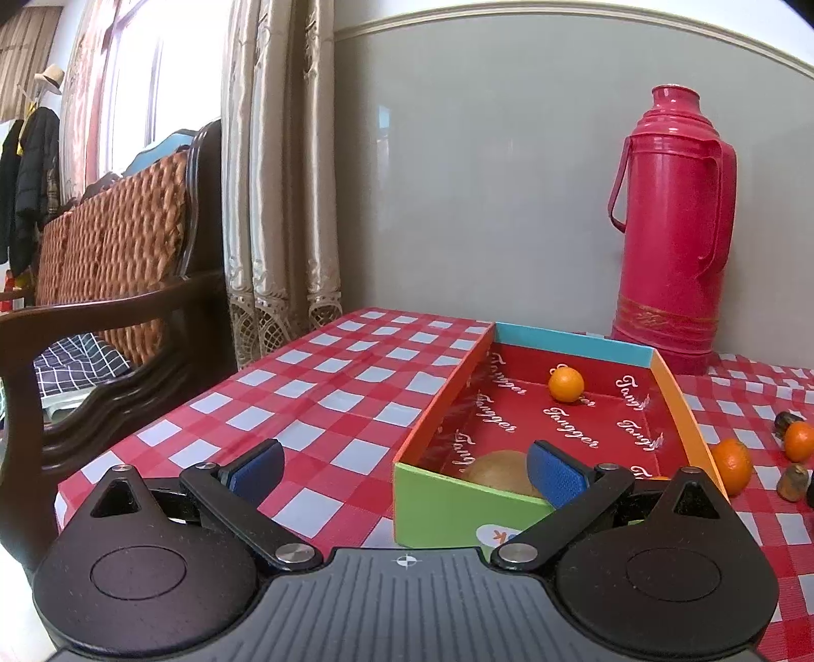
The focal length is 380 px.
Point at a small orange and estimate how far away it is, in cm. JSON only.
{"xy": [565, 384], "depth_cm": 31.7}
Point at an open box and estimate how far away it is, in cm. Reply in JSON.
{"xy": [458, 509], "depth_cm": 15.7}
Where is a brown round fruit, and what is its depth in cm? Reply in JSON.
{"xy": [496, 470], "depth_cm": 18.2}
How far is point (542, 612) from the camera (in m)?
0.045
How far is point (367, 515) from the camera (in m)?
0.208
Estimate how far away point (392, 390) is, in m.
0.359
